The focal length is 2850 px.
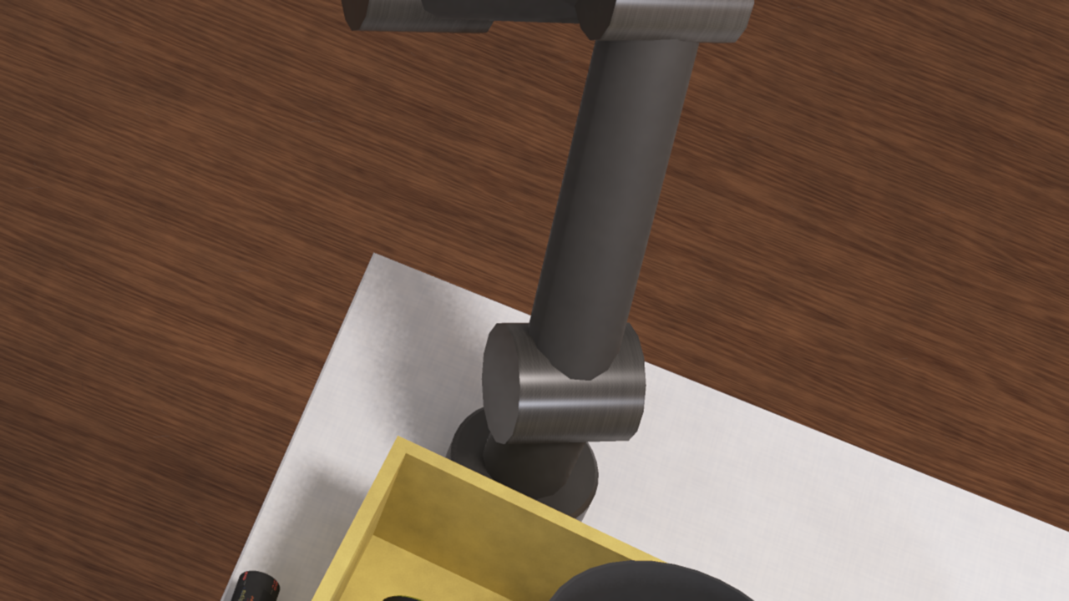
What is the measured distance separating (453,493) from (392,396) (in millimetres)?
188

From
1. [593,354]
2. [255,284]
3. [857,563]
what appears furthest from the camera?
[255,284]

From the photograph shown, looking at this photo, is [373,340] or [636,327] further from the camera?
[636,327]

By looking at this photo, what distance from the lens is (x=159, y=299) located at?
11.331ft

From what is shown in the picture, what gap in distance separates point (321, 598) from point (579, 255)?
31.4 cm

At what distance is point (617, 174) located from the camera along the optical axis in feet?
6.764

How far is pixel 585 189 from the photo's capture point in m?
2.079

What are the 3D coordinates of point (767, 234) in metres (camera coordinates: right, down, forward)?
(0.309, -0.087, 3.778)

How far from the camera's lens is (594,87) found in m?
2.042

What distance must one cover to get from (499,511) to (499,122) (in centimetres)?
164.5

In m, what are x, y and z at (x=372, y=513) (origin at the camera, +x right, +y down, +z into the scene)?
(-0.120, 0.159, 2.127)

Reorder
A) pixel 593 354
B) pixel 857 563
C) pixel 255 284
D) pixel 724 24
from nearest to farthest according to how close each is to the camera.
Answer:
1. pixel 724 24
2. pixel 593 354
3. pixel 857 563
4. pixel 255 284

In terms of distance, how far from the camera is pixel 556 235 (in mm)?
2120

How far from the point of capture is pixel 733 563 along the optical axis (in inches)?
91.97

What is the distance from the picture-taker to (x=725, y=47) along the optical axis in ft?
13.029

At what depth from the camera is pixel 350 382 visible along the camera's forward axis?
2.345 meters

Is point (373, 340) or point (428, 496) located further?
point (373, 340)

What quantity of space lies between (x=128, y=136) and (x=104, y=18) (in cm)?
19.8

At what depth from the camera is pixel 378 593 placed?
2.225 metres

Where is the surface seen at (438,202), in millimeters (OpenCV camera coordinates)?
(-124, -126, 3662)

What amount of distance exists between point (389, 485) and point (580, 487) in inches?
8.13

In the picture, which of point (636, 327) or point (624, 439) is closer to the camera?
point (624, 439)

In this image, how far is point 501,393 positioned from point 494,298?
139.7 centimetres
